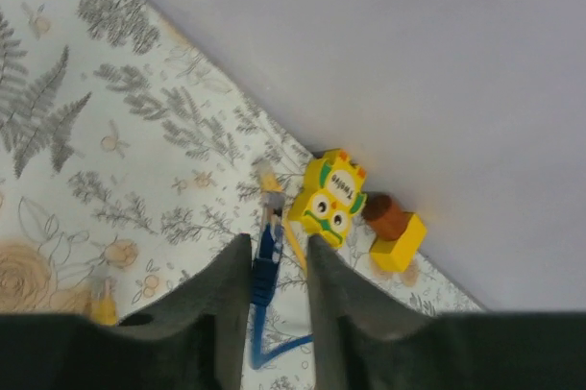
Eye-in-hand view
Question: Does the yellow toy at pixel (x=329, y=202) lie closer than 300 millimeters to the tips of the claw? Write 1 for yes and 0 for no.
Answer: 1

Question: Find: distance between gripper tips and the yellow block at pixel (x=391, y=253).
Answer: Approx. 230 millimeters.

